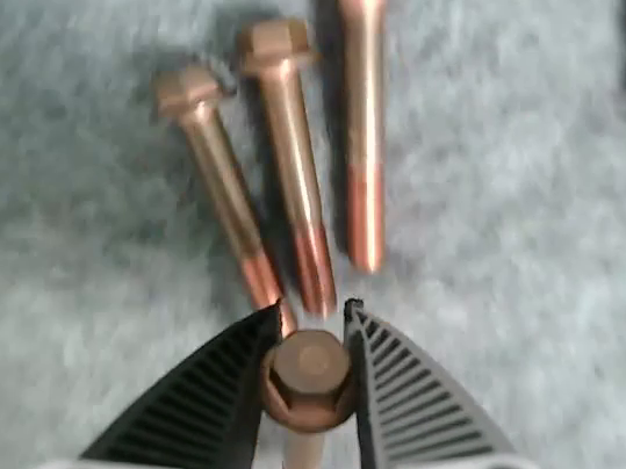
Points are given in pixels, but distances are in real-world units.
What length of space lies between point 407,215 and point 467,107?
0.029 metres

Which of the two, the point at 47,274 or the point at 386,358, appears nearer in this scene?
the point at 386,358

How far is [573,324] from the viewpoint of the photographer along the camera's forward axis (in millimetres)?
138

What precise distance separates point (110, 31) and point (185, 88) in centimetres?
2.6

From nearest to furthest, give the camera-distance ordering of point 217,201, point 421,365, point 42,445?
point 421,365
point 217,201
point 42,445

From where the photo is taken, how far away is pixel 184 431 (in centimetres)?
8.8

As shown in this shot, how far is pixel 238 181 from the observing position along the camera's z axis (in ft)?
0.411

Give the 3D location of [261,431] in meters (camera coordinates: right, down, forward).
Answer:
(-0.015, 0.059, 0.158)

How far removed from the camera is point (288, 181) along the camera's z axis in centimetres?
12.1

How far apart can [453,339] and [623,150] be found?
62 mm

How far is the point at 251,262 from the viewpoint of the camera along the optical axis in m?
0.130

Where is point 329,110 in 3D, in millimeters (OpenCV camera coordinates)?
(4, -29, 123)

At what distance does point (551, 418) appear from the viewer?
14.9 cm

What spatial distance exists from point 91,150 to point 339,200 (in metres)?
0.062

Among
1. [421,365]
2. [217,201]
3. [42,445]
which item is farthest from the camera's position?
[42,445]

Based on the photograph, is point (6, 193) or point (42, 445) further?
point (42, 445)

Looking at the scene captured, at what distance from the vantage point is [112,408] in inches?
6.13

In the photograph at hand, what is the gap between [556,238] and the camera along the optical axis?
130 millimetres

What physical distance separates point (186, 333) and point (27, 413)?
5.9 centimetres

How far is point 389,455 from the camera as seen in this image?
81mm

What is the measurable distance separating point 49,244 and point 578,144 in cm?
13.4

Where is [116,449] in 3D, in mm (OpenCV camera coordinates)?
(-31, 34, 83)

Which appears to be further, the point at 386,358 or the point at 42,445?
the point at 42,445
